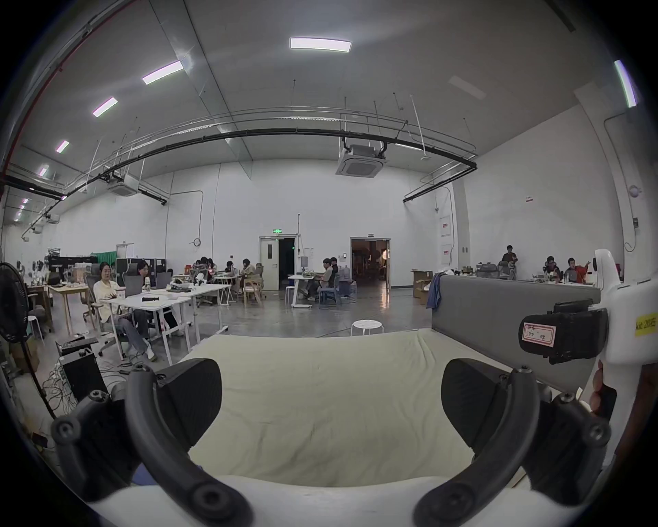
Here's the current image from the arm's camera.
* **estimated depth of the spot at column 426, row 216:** 781 cm
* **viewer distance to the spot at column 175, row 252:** 656 cm
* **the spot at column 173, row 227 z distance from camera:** 654 cm
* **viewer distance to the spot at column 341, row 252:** 741 cm
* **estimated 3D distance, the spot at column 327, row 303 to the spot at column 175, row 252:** 671 cm
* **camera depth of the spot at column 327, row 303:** 527 cm
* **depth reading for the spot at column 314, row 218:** 729 cm
